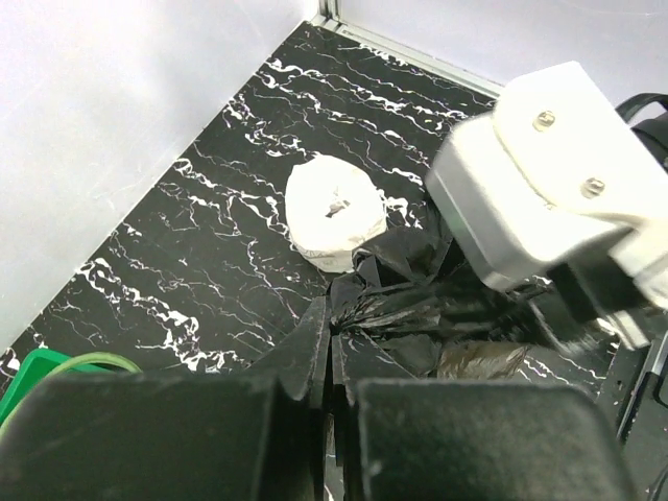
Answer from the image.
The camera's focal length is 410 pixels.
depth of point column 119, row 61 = 50.7 cm.
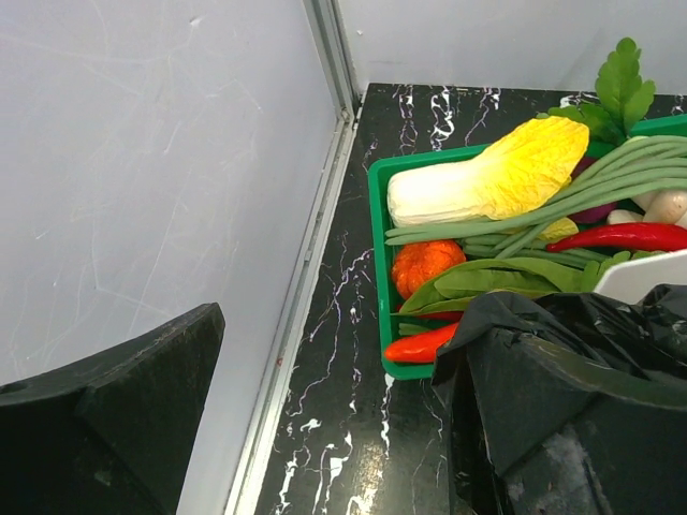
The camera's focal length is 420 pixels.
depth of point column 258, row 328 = 48.6 cm.
